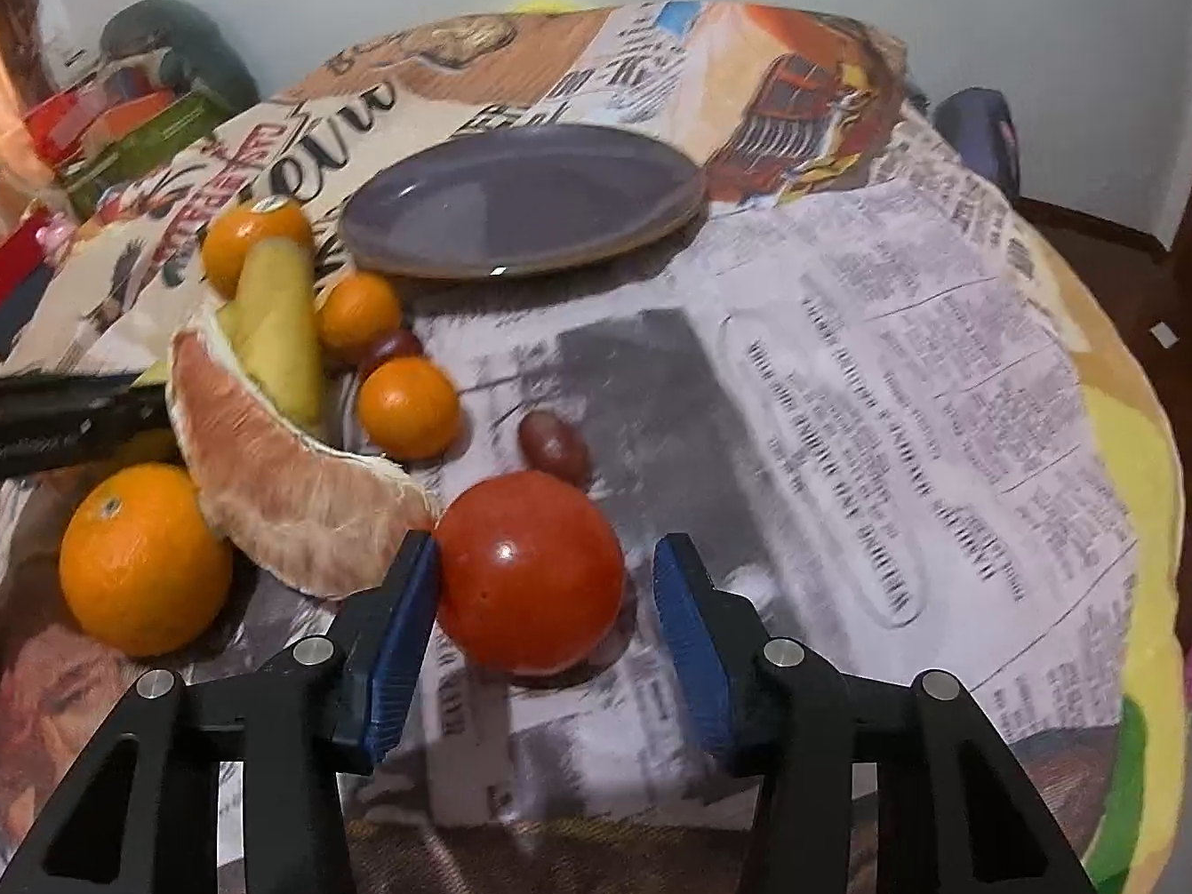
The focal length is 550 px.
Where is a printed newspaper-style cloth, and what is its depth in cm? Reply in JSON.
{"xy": [872, 360], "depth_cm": 17.6}
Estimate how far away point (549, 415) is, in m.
0.170
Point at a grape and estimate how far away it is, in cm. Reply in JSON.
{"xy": [552, 444], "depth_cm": 16.3}
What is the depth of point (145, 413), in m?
0.168
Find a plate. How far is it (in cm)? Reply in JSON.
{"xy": [525, 200], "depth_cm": 28.2}
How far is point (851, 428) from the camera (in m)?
0.159
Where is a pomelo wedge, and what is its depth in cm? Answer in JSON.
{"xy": [285, 466], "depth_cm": 13.3}
